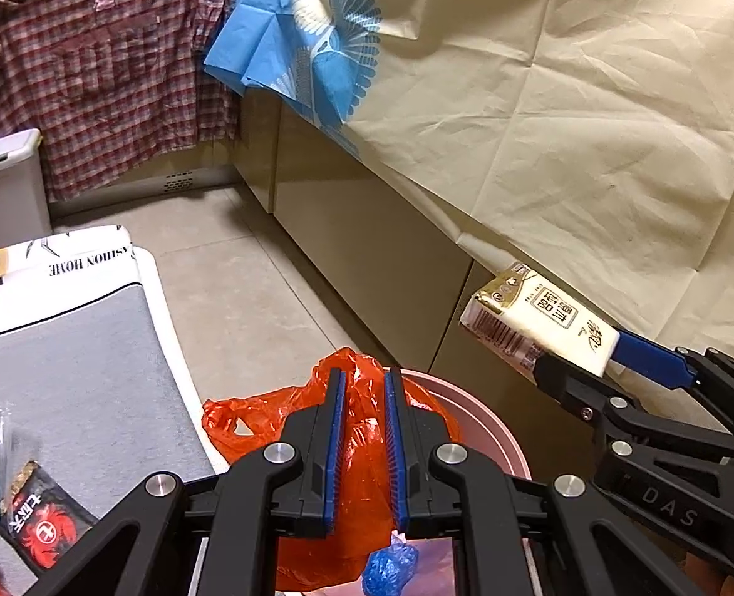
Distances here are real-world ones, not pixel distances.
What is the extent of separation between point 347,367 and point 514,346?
0.085 meters

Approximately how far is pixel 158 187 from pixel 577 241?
1223mm

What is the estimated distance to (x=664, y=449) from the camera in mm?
94

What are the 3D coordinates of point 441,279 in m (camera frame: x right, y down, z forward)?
(0.098, -0.024, 0.500)

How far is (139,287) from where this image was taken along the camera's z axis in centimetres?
35.3

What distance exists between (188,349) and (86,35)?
0.882 metres

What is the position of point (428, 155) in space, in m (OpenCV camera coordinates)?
(0.063, -0.146, 0.374)

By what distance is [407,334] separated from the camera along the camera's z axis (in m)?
0.600

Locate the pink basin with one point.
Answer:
(491, 451)

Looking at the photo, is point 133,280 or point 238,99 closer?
point 133,280

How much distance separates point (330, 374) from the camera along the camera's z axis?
12.1 centimetres

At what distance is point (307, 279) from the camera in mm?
942

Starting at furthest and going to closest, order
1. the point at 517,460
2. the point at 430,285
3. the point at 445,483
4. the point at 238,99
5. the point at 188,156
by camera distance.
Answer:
the point at 188,156, the point at 238,99, the point at 430,285, the point at 517,460, the point at 445,483

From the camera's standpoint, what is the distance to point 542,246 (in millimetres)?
292

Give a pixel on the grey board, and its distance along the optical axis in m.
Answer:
[54, 351], 0.272 m

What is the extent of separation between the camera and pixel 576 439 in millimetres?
367

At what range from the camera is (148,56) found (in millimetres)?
785

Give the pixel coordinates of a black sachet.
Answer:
[41,526]

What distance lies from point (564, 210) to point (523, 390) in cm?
23.6

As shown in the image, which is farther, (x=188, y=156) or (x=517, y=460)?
(x=188, y=156)

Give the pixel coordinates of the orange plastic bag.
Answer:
(347, 501)
